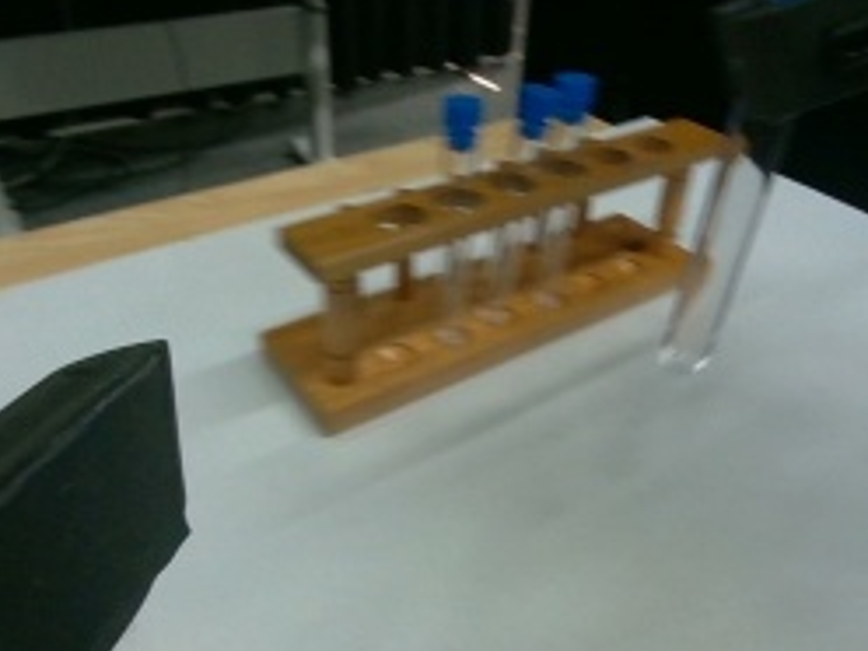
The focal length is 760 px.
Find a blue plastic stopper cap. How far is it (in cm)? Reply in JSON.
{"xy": [572, 82], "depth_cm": 33.6}
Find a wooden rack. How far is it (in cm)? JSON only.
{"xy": [362, 355], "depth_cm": 34.9}
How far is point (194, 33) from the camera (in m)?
1.661
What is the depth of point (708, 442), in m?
0.335
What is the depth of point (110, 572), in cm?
7.4
